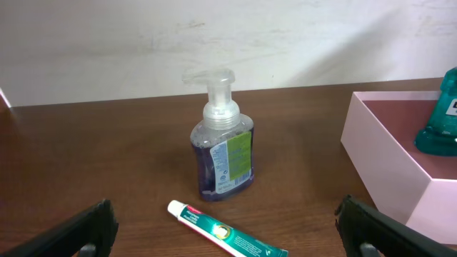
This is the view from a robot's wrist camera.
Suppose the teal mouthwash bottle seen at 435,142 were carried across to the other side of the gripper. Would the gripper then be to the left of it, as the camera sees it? no
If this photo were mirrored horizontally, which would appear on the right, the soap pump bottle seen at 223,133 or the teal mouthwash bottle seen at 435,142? the soap pump bottle
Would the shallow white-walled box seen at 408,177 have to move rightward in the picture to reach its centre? no
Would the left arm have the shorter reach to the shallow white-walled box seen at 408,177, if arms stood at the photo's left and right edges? no
